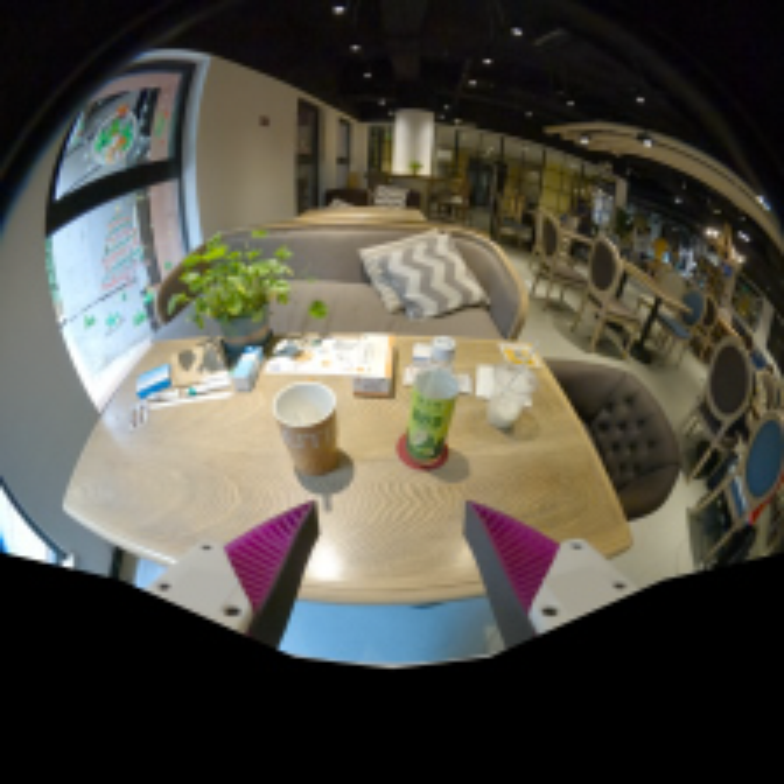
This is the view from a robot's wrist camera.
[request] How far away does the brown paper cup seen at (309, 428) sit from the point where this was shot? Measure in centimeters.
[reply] 38.5 cm.
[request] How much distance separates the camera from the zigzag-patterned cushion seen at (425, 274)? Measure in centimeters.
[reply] 131.8 cm.
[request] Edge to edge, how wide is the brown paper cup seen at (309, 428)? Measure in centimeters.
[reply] 7.1 cm.
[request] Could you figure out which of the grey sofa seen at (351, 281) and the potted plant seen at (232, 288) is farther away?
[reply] The grey sofa.
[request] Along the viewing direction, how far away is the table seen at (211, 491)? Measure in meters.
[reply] 0.419 m.
